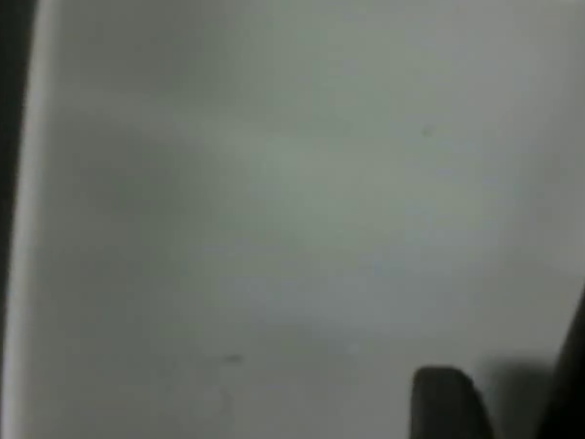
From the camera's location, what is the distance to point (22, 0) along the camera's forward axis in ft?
0.37

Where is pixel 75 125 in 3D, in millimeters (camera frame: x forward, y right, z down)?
(117, -29, -13)

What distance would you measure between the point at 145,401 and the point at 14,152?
0.04 m

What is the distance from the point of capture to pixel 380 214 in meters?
0.12

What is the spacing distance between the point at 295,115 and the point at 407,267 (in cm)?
2.6

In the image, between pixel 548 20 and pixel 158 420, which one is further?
pixel 158 420

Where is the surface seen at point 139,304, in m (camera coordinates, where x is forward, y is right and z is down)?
(0.127, -0.022, 0.012)

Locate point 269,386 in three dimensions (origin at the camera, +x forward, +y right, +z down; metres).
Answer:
(0.130, -0.003, 0.025)

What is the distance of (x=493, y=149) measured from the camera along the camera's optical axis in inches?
4.38

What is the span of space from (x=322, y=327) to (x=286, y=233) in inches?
0.60

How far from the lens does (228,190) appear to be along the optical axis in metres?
0.12

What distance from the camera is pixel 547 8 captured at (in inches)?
4.07

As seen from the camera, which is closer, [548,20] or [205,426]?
[548,20]

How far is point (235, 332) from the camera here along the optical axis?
0.417 ft

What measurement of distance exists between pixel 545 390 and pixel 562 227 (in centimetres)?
2.4

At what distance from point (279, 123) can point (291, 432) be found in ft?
0.16

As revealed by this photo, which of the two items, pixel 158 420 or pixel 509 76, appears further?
pixel 158 420

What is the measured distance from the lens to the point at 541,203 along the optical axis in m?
0.11

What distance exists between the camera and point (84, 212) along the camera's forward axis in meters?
0.12

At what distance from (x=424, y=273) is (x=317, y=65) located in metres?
0.03

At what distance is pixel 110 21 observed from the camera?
111 millimetres
